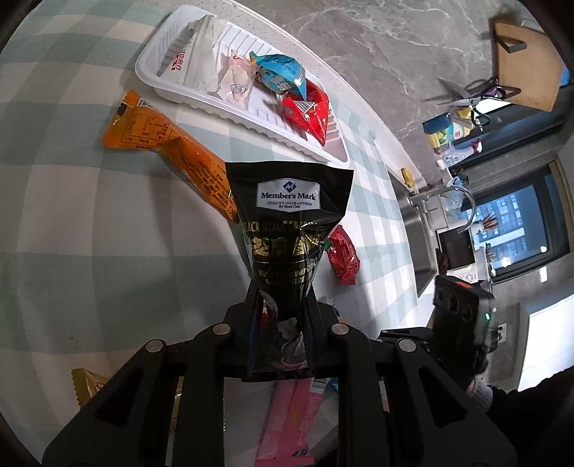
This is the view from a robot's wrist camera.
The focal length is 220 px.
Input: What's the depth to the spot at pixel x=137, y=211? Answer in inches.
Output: 5.0 in.
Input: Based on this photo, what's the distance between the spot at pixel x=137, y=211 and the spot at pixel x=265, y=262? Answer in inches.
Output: 4.0 in.
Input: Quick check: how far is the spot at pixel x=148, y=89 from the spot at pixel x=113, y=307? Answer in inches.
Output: 7.4 in.
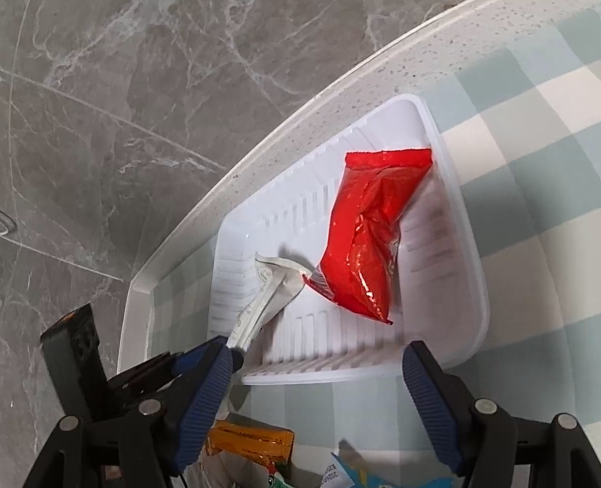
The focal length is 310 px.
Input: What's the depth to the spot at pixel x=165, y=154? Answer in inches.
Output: 12.1 in.
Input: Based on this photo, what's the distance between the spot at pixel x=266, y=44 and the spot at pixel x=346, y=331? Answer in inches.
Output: 9.0 in.
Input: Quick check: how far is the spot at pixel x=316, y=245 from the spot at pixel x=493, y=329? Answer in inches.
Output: 6.6 in.
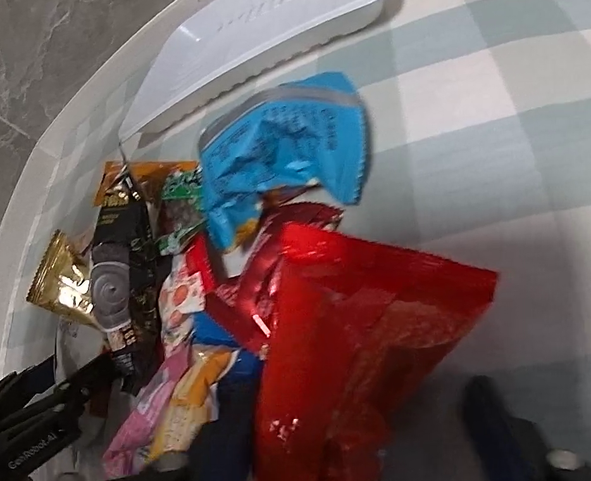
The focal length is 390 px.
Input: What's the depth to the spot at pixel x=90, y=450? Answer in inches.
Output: 9.0 in.
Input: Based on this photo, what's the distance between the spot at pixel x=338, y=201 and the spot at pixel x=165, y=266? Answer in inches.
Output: 4.6 in.
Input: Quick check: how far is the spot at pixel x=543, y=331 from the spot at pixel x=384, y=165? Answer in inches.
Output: 4.0 in.
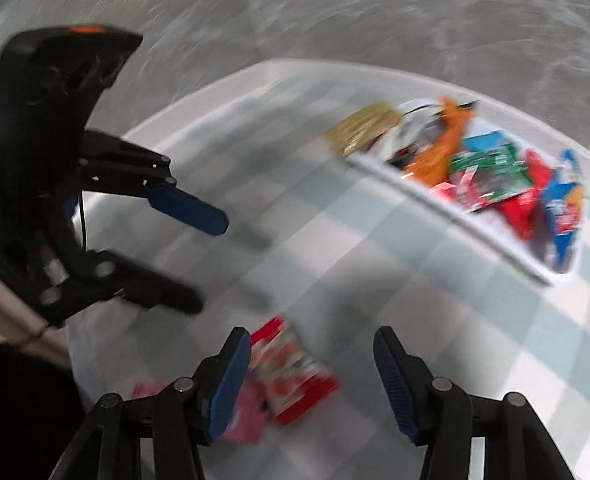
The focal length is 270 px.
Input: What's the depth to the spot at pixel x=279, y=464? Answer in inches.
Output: 4.9 in.
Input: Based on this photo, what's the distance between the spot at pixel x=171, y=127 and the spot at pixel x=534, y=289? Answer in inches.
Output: 24.4 in.
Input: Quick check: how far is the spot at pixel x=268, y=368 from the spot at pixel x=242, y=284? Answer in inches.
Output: 3.1 in.
